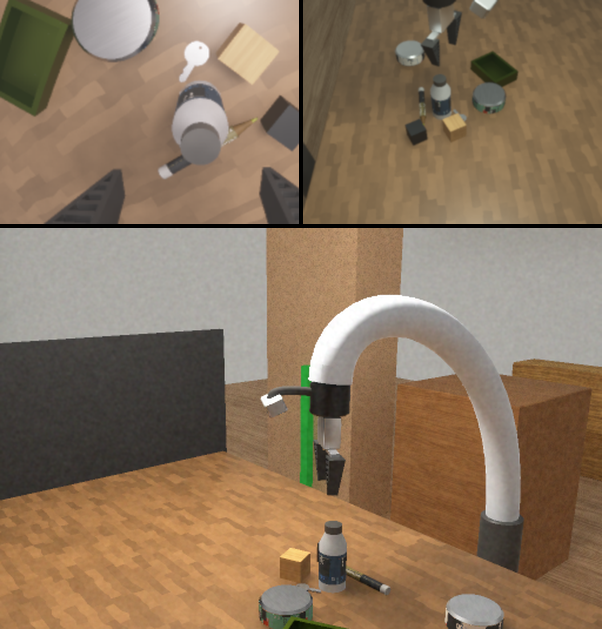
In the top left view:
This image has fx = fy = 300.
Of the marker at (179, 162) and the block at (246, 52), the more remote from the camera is the marker.
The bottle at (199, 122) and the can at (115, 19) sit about 5.1 inches from each other.
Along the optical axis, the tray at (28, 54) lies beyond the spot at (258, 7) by 2.0 inches.
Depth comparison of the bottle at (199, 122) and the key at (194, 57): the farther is the key.
